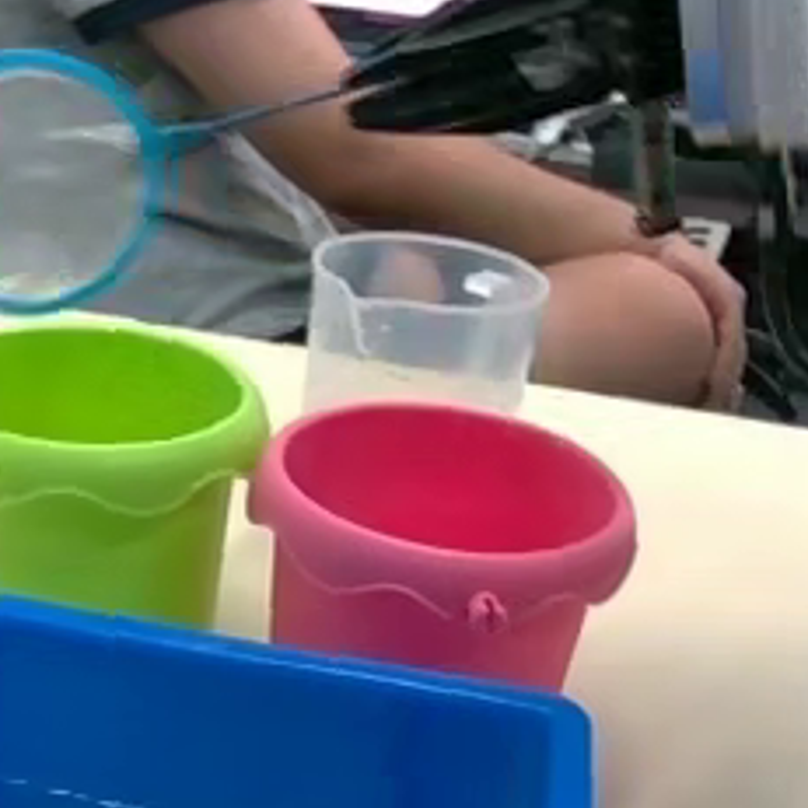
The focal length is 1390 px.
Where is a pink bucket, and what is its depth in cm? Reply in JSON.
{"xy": [473, 505], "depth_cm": 48.3}
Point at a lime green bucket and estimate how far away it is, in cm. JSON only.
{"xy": [78, 529], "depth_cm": 42.4}
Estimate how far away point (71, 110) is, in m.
0.434
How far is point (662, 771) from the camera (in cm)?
44.9
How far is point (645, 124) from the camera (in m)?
0.415
